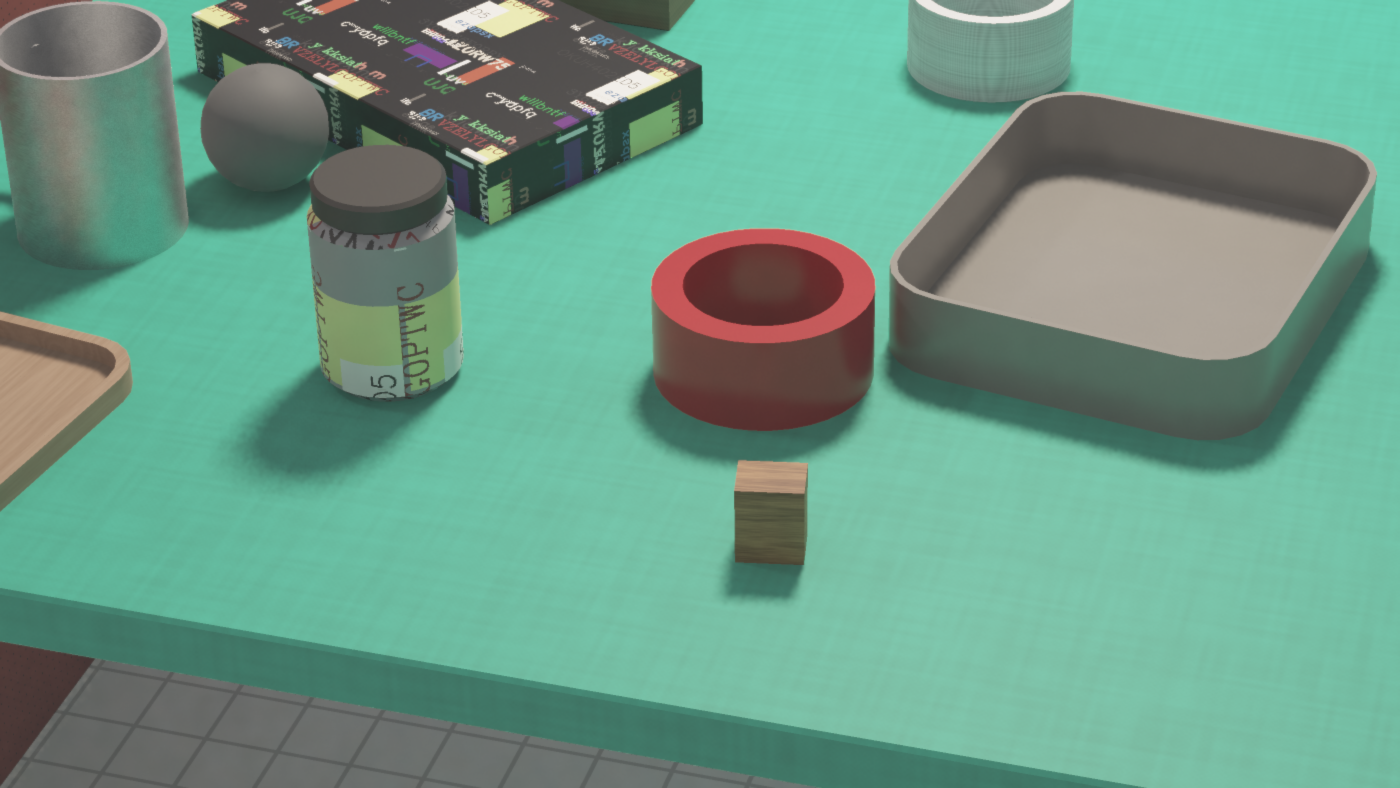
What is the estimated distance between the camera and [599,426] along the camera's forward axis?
4.982 feet

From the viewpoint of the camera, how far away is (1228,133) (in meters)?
1.67

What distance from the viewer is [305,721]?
2.51 metres

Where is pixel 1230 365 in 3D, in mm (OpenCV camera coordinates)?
(241, -13, 1480)

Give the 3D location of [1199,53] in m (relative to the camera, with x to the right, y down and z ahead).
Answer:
(0.281, -0.191, 1.831)

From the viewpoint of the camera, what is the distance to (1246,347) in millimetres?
1563

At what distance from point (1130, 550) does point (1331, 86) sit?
46.5 centimetres

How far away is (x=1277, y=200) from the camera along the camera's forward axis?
1.68m

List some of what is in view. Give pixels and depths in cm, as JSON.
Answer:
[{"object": "mug", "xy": [91, 135], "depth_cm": 160.6}]

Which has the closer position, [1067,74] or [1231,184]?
[1231,184]

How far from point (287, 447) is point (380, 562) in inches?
4.14

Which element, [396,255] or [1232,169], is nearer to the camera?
[396,255]

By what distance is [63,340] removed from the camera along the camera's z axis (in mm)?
1570

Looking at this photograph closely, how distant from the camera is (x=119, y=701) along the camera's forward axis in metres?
2.54

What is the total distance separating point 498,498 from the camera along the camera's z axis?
147.0 cm

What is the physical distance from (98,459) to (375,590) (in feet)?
0.56

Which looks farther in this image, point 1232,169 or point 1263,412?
point 1232,169

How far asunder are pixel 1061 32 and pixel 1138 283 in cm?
22.2
